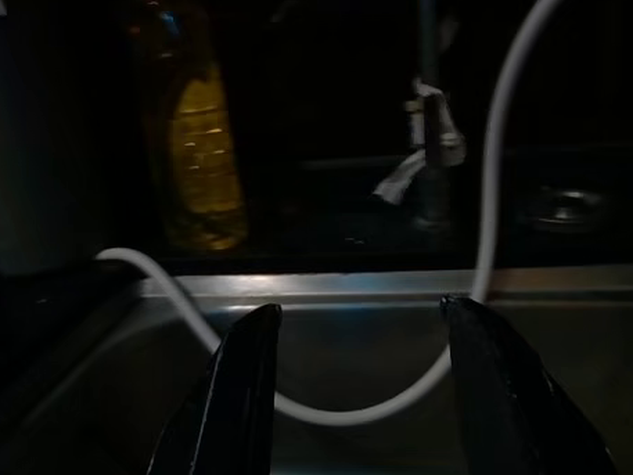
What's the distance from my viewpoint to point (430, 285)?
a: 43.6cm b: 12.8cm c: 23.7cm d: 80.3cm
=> a
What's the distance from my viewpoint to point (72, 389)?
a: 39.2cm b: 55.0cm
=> a
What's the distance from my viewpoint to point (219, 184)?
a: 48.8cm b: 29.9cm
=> a
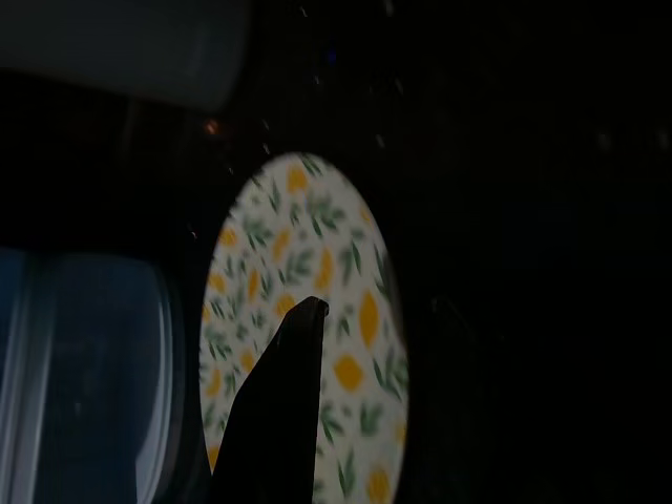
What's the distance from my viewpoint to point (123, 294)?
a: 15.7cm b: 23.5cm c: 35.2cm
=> c
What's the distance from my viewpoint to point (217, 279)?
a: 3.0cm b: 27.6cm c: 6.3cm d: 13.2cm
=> b
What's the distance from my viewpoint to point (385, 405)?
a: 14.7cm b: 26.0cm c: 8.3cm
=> a
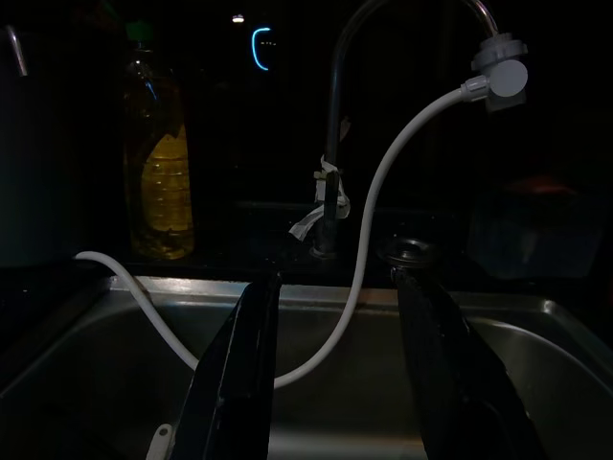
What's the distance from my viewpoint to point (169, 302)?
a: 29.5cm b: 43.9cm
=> b
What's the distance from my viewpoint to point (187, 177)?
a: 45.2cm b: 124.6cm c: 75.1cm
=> a
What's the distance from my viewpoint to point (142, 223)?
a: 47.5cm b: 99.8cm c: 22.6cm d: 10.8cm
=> a
